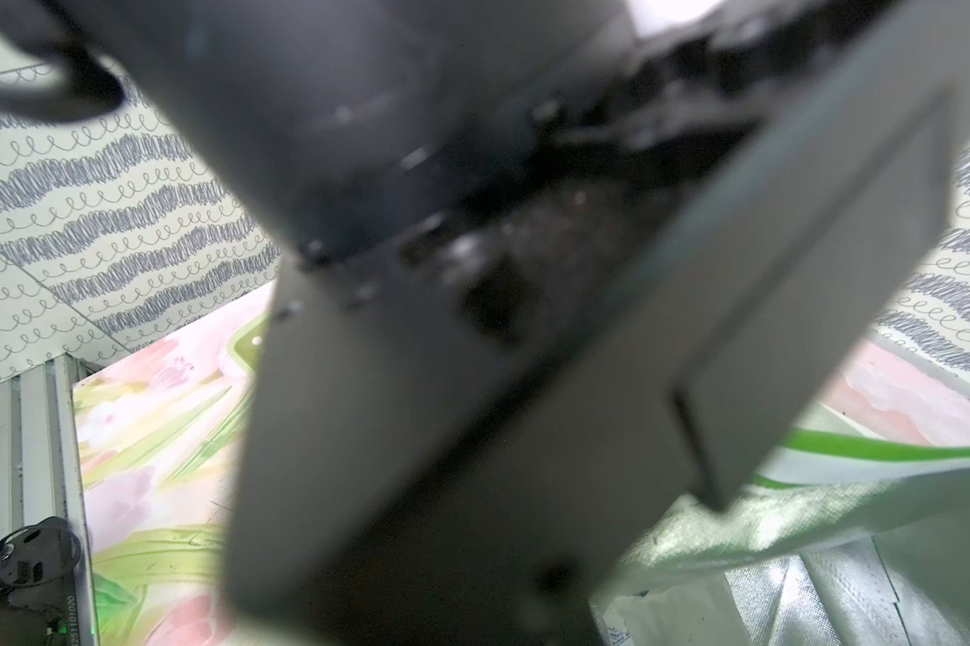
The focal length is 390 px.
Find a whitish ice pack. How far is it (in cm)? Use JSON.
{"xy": [667, 619], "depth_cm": 29.4}
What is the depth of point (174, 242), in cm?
47.7
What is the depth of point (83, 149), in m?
0.391
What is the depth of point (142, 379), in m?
0.440
